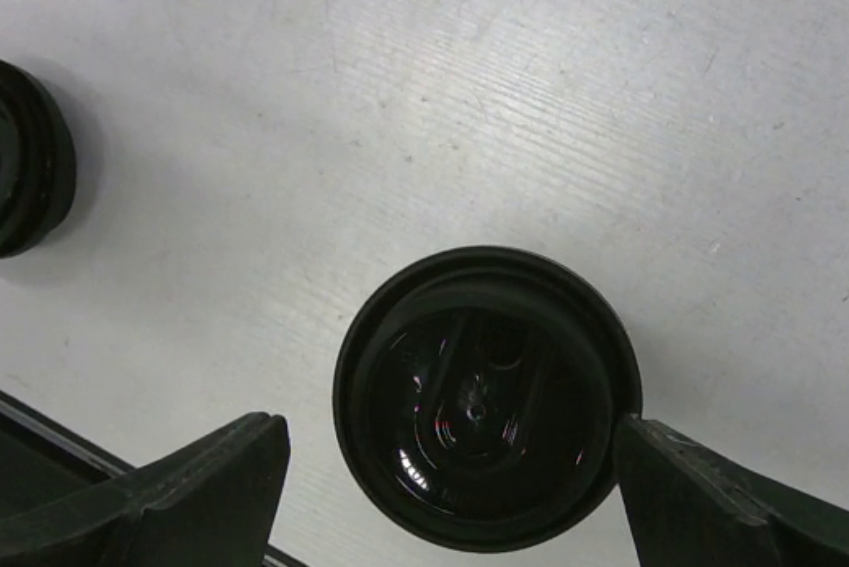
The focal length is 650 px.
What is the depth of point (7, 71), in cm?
27.2
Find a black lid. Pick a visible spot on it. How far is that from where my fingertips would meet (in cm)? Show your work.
Where the fingertips would meet: pixel (437, 396), depth ≈ 14.9 cm
Black lid: pixel (488, 375), depth ≈ 17.5 cm
Forward = object depth − fingertip depth = 17.5 − 14.9 = 2.6 cm
Right of the fingertips ≈ 1.3 cm
Down from the fingertips ≈ -0.2 cm
Distance = √(forward² + right² + down²) = √(2.6² + 1.3² + (-0.2)²) = 2.9 cm
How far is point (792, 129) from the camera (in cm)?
24.5
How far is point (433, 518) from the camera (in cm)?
18.1
